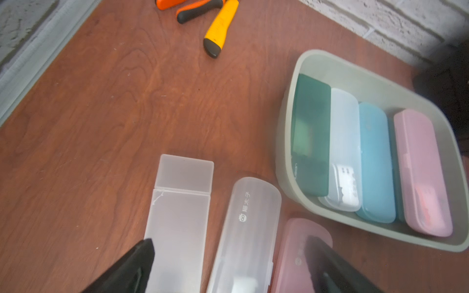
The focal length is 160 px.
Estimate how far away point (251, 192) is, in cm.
23.9
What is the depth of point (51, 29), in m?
0.249
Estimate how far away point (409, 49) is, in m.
0.444
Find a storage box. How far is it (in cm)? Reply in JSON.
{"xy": [285, 132], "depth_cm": 22.5}
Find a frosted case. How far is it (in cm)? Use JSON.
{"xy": [249, 223], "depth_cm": 22.7}
